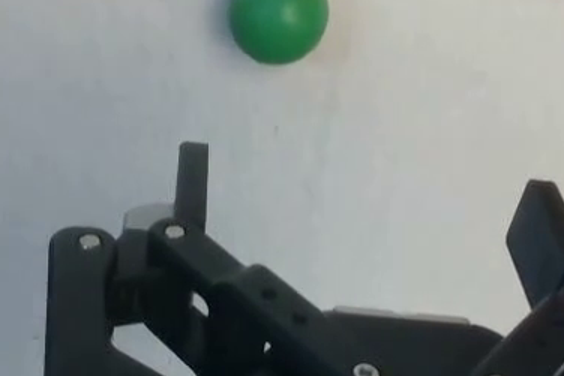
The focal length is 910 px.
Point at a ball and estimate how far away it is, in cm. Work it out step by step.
Position in the image: (278, 9)
Edge pixels: (227, 11), (329, 11)
Span in the image = 329 - 227 = 102 px
Actual span ~ 4.3 cm
Distance from the camera = focal length * actual span / span in the image = 910 * 4.3 / 102 = 38.4 cm
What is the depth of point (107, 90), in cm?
45.1
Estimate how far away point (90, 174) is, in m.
0.483
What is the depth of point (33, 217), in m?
0.503
